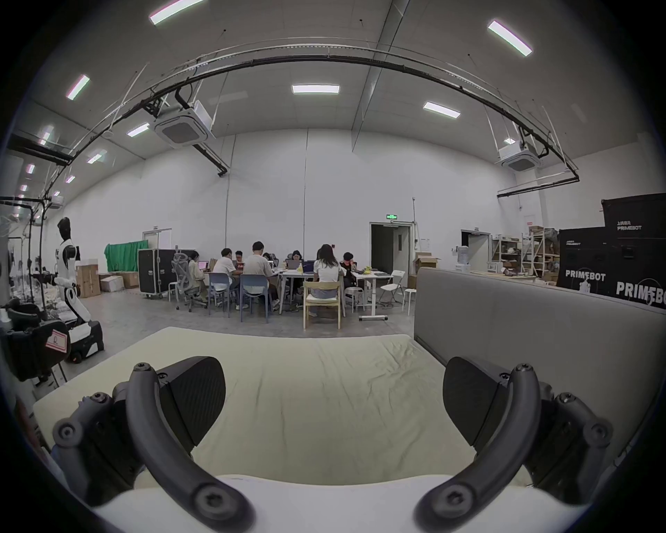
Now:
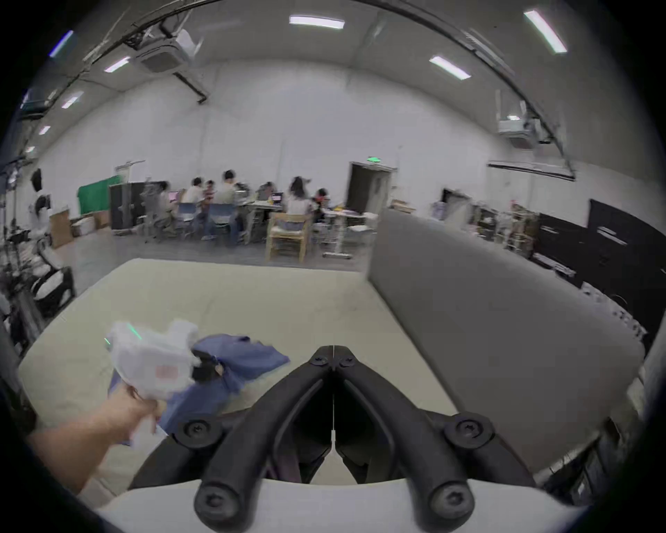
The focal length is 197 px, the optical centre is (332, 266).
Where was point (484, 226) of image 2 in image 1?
[509, 258]
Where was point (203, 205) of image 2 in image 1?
[234, 275]
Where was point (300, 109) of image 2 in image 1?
[316, 177]
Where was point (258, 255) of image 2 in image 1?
[294, 324]
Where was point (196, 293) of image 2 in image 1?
[244, 368]
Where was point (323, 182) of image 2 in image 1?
[346, 245]
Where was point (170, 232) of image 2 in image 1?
[202, 300]
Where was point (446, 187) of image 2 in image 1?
[464, 229]
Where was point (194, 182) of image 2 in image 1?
[223, 253]
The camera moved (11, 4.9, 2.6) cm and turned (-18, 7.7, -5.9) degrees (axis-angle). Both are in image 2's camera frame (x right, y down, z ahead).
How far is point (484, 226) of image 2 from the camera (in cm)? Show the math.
In image 1: (509, 258)
Lens distortion: too large to triangulate
Depth by eye ≈ 703.1 cm
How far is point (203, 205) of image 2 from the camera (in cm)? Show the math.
In image 1: (234, 275)
Lens distortion: too large to triangulate
Depth by eye ≈ 293.3 cm
